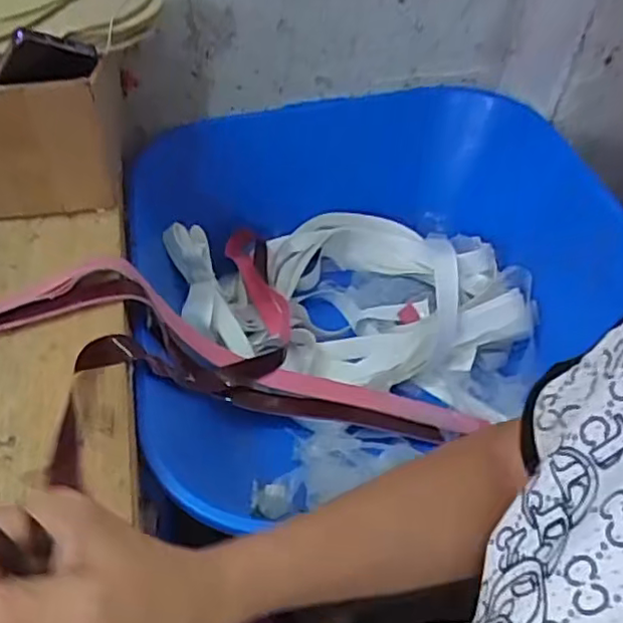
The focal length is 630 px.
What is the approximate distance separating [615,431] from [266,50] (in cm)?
71.6

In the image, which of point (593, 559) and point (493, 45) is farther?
point (493, 45)

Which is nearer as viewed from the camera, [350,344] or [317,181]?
[350,344]

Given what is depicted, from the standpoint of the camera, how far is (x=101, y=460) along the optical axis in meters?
0.45

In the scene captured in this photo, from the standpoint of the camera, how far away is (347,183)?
1.04 m

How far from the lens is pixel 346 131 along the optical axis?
3.156ft

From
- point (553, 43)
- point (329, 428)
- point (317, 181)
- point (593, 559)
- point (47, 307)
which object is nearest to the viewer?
point (593, 559)

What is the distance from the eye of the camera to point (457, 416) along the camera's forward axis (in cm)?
72.3

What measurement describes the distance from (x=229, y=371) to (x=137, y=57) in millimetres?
385

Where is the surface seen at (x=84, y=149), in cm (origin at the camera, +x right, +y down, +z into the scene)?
(-21.6, -15.2, 59.0)

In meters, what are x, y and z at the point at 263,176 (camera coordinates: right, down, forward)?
(-0.080, -0.202, 0.998)

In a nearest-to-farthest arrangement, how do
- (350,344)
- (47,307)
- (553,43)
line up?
1. (47,307)
2. (350,344)
3. (553,43)

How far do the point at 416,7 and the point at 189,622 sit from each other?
0.82 m

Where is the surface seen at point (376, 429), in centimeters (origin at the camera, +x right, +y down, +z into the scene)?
(6.6, 13.1, 69.9)

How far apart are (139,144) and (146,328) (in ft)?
1.26

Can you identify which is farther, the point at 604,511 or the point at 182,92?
the point at 182,92

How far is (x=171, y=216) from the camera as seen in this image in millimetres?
1000

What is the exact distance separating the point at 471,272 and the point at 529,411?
0.50m

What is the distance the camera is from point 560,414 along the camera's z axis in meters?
0.32

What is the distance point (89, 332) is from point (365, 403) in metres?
0.32

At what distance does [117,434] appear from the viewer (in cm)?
46.9

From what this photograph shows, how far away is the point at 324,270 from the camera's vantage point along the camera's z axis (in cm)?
89.7

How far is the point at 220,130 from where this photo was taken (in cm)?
90.1
